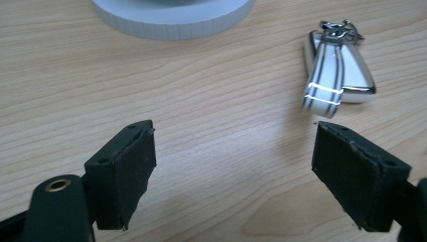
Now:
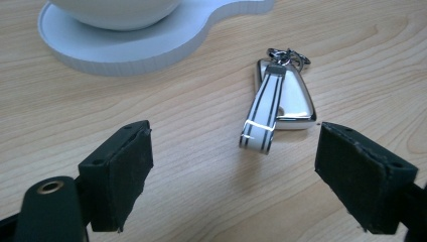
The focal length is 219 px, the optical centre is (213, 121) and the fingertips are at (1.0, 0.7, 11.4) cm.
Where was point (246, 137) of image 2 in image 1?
[311, 98]
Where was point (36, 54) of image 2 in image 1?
[84, 16]
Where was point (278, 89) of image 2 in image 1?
[339, 58]
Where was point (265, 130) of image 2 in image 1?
[331, 93]
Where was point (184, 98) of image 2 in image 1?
[232, 65]
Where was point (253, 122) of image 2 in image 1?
[317, 85]
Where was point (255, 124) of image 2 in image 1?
[319, 87]
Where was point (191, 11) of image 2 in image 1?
out of view
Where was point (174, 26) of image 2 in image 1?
out of view
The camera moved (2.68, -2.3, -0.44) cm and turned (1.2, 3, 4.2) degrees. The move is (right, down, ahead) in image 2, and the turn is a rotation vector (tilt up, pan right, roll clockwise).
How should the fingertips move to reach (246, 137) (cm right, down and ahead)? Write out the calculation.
Same point in image 1: (311, 98)
Lens distortion: small
With the camera's turn undone = (311, 98) rotated by (-1.2, -3, -4.2) degrees = (296, 97)
Shift in x = 296 - 246 = 50 px
Pixels from centre = 296 - 213 = 83 px
Depth = (focal length * move right - pixels from centre * move ahead) / shift = (219 * 2.68 - 83 * (-0.44)) / 50 = (586.92 - (-36.52)) / 50 = 623.44 / 50 = 12.5 cm
Right of the camera = (x - centre x) * depth / focal length = (246 - 213) * 12.5 / 219 = 1.9 cm
Down from the camera = (y - centre y) * depth / focal length = (137 - 121) * 12.5 / 219 = 0.9 cm
Offset = (right, down, depth) - fingertips = (1.9, 0.9, 12.5) - (1.0, 0.7, 11.4) = (0.9, 0.2, 1.1) cm
Would closing now pinch that exact spot? maybe
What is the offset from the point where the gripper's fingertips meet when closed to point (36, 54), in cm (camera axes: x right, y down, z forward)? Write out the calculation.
Same point in image 1: (84, 16)
Lens distortion: small
With the camera's turn undone = (84, 16) rotated by (-1.2, -3, -4.2) degrees = (62, 28)
Shift in x = 62 - 36 = 26 px
Pixels from centre = 62 - 213 = -151 px
Depth = (focal length * move right - pixels from centre * move ahead) / shift = (219 * 2.68 - (-151) * (-0.44)) / 26 = (586.92 - 66.44) / 26 = 520.48 / 26 = 20.0 cm
Right of the camera = (x - centre x) * depth / focal length = (36 - 213) * 20.0 / 219 = -16.2 cm
Down from the camera = (y - centre y) * depth / focal length = (54 - 121) * 20.0 / 219 = -6.1 cm
Offset = (right, down, depth) - fingertips = (-16.2, -6.1, 20.0) - (1.0, 0.7, 11.4) = (-17.2, -6.8, 8.6) cm
Would closing now pinch that exact spot? no
